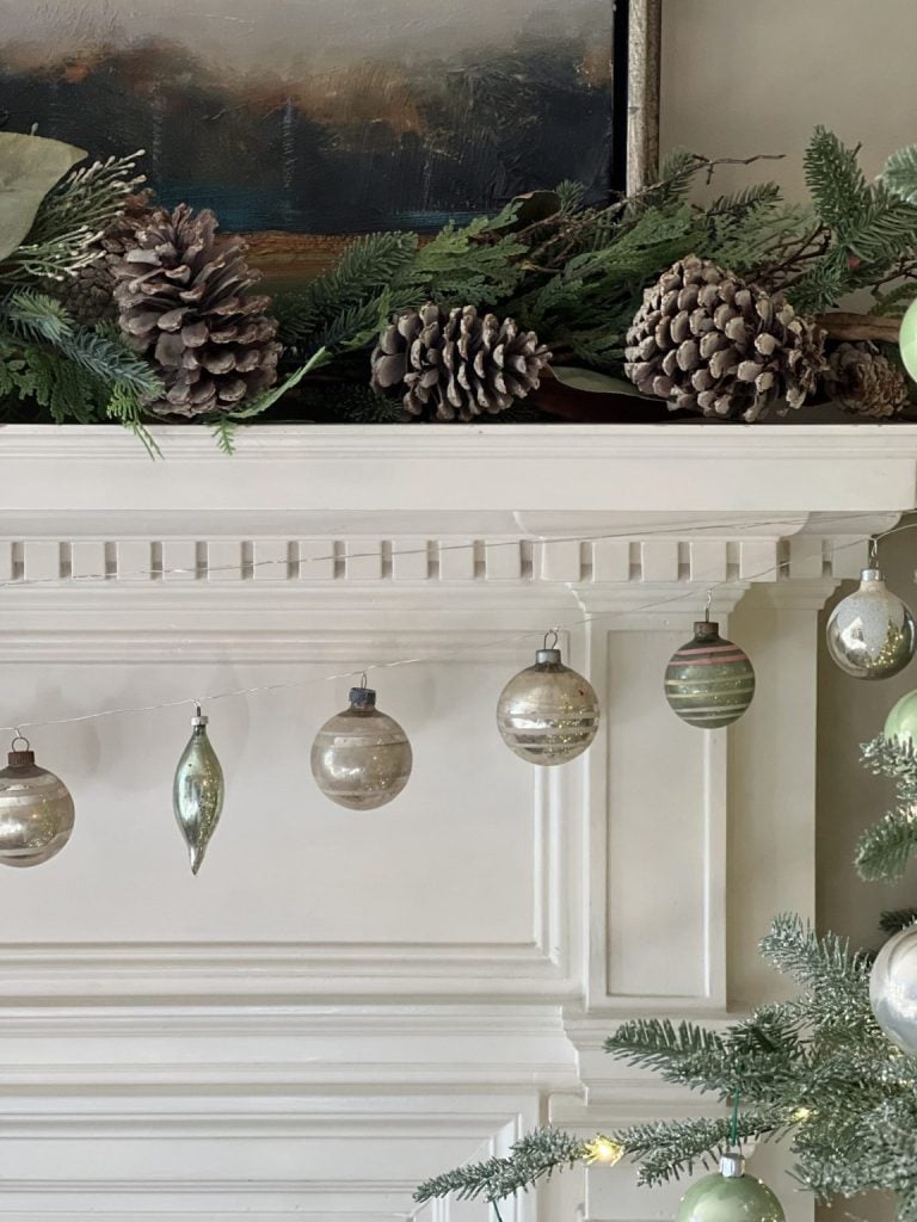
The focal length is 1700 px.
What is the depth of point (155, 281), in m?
0.91
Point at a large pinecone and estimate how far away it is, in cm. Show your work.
Pixel: (195, 314)
Endpoints: (158, 211), (232, 407)
Size in the image = sqrt((232 - 158)**2 + (407 - 211)**2) = 210 px
True size ~ 11.2 cm
Depth = focal length * true size / size in the image = 1700 * 11.2 / 210 = 90.7 cm
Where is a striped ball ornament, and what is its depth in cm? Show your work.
Pixel: (548, 711)
Endpoints: (545, 765), (552, 649)
Size in the image = sqrt((552 - 545)**2 + (765 - 649)**2) = 116 px
True size ~ 6.9 cm
Depth = focal length * true size / size in the image = 1700 * 6.9 / 116 = 101.1 cm
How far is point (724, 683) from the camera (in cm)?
99.7
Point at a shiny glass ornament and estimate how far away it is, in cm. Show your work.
Pixel: (198, 791)
Endpoints: (196, 872), (199, 705)
Size in the image = sqrt((199 - 196)**2 + (872 - 705)**2) = 167 px
True size ~ 9.9 cm
Depth = focal length * true size / size in the image = 1700 * 9.9 / 167 = 100.8 cm
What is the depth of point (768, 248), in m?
1.00
